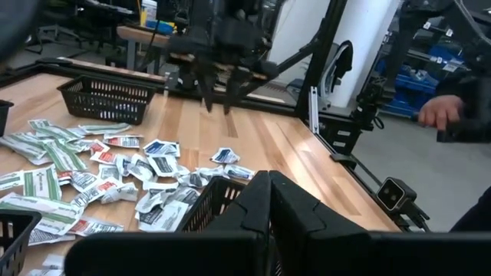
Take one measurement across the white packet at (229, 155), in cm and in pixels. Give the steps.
Actual size ~ 4.6 cm
Edges: (214, 154), (239, 156)
Size in the image = sqrt((239 - 214)**2 + (156 - 154)**2) = 25 px
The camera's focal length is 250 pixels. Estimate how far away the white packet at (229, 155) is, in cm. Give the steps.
Distance = focal length * actual size / size in the image = 250 * 4.6 / 25 = 46.0 cm
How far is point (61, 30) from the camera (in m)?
3.660
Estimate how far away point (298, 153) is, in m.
0.551
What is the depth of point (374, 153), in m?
2.905
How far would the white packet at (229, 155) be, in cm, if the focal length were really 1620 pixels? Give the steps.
Distance = focal length * actual size / size in the image = 1620 * 4.6 / 25 = 298.1 cm
